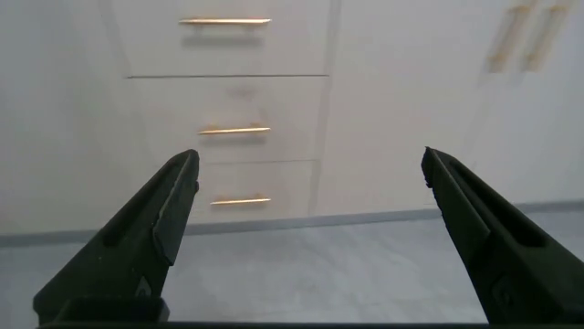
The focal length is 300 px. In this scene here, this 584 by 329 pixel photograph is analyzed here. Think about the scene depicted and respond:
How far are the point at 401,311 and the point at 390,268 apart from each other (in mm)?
125

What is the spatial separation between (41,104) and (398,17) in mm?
748

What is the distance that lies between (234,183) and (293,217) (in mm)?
237

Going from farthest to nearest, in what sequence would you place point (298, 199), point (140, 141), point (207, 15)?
point (298, 199) → point (140, 141) → point (207, 15)

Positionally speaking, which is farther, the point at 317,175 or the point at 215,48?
the point at 317,175

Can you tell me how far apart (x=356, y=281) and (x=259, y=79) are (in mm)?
628

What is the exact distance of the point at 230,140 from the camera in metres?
0.719

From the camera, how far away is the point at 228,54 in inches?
23.34

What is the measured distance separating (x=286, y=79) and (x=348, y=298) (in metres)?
0.612

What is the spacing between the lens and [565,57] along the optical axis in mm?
681

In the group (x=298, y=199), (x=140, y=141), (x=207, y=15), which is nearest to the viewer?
(x=207, y=15)

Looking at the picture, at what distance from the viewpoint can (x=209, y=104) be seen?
0.654 m

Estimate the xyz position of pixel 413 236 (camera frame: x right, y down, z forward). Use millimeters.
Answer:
(413, 241, 989)

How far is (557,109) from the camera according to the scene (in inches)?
30.79

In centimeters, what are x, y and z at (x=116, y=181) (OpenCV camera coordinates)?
(-44.6, 4.5, 76.5)

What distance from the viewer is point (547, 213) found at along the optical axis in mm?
1088

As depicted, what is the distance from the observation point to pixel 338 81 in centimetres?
66.3

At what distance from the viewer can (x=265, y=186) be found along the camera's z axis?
2.731 feet

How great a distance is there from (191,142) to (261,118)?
0.177 m

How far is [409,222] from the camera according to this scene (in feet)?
3.365

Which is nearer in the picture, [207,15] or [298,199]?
[207,15]

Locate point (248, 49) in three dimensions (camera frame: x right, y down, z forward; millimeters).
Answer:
(-82, -227, 593)

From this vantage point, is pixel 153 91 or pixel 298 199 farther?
pixel 298 199
